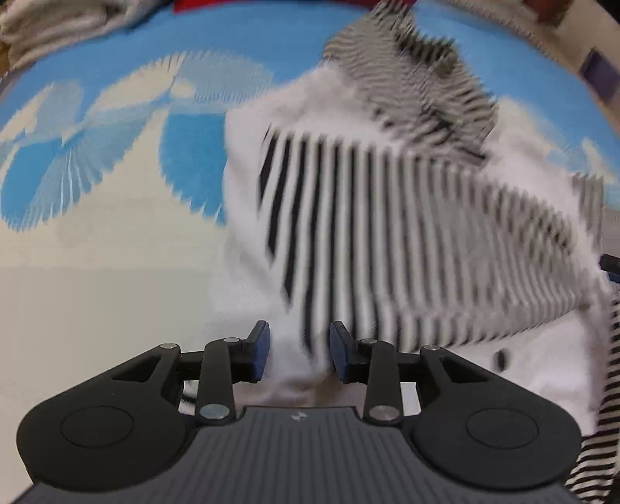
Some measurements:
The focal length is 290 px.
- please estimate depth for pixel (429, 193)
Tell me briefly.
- About 26.5 centimeters from the camera.
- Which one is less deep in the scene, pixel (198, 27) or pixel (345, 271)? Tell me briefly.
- pixel (345, 271)
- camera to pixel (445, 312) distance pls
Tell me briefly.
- I'd say 21.4 centimeters.
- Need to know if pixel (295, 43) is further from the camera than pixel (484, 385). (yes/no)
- yes
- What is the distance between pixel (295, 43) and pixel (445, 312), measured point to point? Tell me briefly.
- roughly 45.3 centimeters
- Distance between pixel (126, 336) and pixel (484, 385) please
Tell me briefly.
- Estimated: 24.4 centimeters.
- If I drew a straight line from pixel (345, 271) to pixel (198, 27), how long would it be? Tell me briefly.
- 54.9 centimeters or so.
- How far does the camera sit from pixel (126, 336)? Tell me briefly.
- Approximately 20.2 centimeters.
